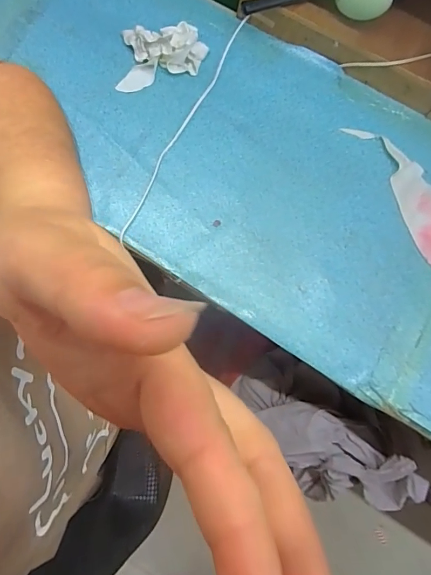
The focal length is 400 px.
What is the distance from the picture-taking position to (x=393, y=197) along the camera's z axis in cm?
62.2

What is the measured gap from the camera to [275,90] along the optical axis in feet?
2.037

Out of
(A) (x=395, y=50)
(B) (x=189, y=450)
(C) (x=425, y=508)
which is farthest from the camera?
(C) (x=425, y=508)

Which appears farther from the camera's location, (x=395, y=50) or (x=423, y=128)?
(x=423, y=128)

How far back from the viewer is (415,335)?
61.3cm

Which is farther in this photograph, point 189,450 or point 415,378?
point 415,378

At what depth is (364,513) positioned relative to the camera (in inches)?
54.10

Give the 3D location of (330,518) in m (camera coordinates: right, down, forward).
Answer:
(0.332, 0.668, 1.372)

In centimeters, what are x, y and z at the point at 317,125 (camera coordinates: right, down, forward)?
(16.1, -26.2, 62.7)

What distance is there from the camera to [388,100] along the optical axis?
0.636 metres

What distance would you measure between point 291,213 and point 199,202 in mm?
138

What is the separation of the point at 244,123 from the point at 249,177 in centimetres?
9.1

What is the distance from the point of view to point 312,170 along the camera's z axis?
62.0 cm

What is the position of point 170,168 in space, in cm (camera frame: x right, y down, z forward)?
(-7.1, -19.0, 60.0)

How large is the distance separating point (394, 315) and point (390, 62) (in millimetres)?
369

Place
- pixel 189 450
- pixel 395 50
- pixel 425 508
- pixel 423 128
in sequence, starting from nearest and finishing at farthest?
pixel 189 450
pixel 395 50
pixel 423 128
pixel 425 508

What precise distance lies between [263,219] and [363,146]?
7.77 inches

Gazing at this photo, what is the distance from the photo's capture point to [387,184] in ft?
2.041

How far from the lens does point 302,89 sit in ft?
2.051

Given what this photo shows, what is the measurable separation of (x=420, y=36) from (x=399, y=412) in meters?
0.535

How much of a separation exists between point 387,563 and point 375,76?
1308 mm

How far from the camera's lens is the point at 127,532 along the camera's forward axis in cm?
40.6

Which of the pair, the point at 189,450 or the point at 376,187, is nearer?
the point at 189,450
